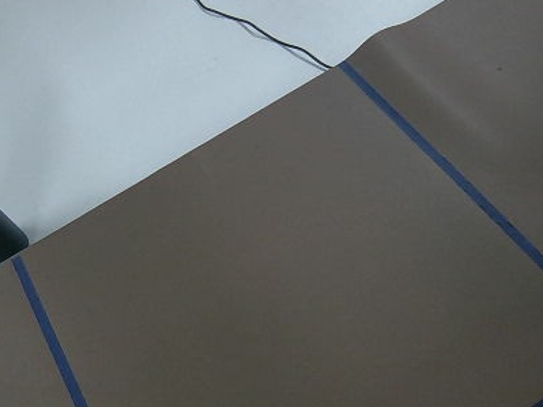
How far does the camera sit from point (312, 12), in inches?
35.7in

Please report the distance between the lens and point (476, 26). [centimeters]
70.1cm

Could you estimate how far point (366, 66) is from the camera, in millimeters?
696mm

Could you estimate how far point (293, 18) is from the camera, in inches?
35.8in

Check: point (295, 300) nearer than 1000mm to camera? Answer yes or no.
yes

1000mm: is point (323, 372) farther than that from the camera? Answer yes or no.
no

